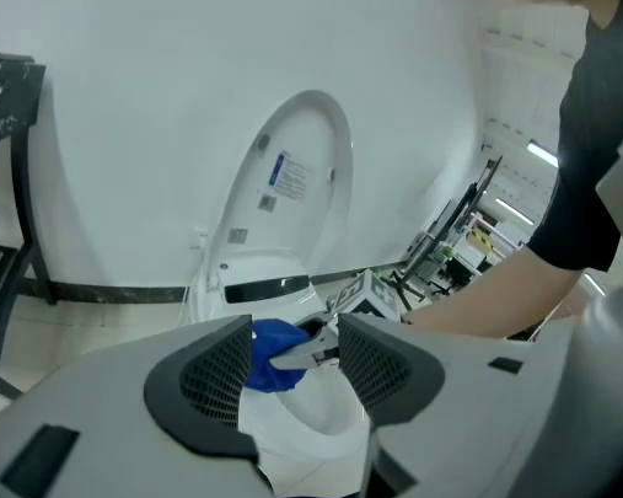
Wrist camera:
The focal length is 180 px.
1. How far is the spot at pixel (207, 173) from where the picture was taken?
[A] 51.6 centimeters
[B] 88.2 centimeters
[A]
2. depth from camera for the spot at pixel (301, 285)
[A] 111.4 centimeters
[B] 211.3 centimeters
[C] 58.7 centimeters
[C]
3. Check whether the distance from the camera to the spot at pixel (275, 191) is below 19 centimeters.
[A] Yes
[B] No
[B]
